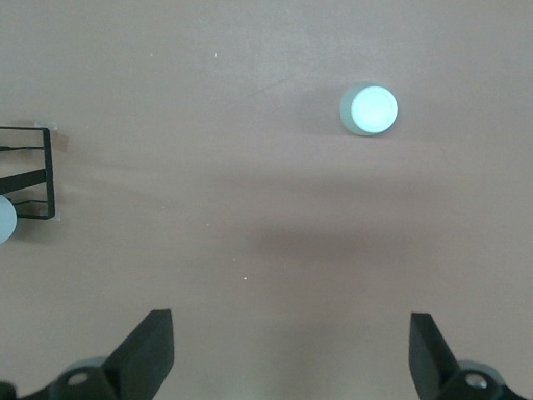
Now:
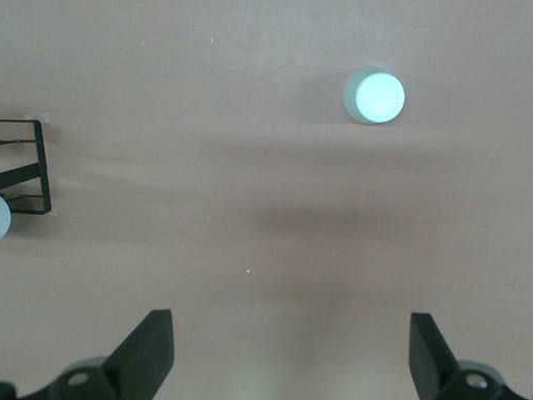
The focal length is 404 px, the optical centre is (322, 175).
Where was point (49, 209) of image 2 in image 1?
[53, 215]
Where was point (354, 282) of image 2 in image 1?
[349, 291]
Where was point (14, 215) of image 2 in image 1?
[19, 219]
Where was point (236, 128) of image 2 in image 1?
[237, 138]
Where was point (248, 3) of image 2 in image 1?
[251, 21]
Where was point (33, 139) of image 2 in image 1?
[42, 146]
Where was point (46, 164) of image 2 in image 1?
[52, 170]
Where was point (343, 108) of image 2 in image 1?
[339, 121]
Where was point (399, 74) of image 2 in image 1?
[392, 89]
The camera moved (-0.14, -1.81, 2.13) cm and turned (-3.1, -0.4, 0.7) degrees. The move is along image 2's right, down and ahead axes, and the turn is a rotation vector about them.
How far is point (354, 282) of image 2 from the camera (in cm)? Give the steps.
Same point in image 1: (349, 291)
Lens distortion: small
With the camera's turn undone = (349, 291) rotated by (3.1, 0.4, -0.7) degrees = (353, 267)
Parallax in y = 267 − 282 = -15 px
Pixels from centre = 267 − 175 = 92 px
Depth = (focal length × move down − pixels from centre × move ahead) / parallax = (404 × (-1.81) − 92 × 2.13) / (-15) = (-731.24 − 195.96) / (-15) = -927.2 / (-15) = 61.8 cm
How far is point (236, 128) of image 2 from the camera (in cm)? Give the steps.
Same point in image 1: (237, 138)
Lens distortion: small
With the camera's turn undone = (237, 138) rotated by (3.1, 0.4, -0.7) degrees = (239, 117)
Parallax in y = 117 − 128 = -11 px
Pixels from centre = 117 − 175 = -58 px
Depth = (focal length × move down − pixels from centre × move ahead) / parallax = (404 × (-1.81) − (-58) × 2.13) / (-11) = (-731.24 − (-123.54)) / (-11) = -607.7 / (-11) = 55.2 cm
